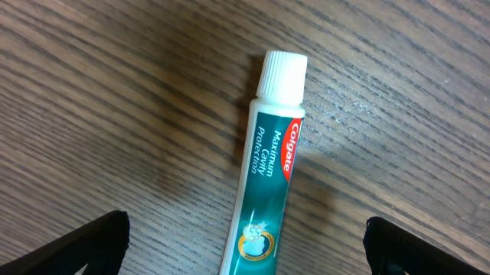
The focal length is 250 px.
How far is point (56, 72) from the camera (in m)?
0.110
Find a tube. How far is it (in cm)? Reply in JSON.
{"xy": [276, 115], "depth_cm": 8.9}
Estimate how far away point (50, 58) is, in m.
0.109
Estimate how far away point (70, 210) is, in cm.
12.0
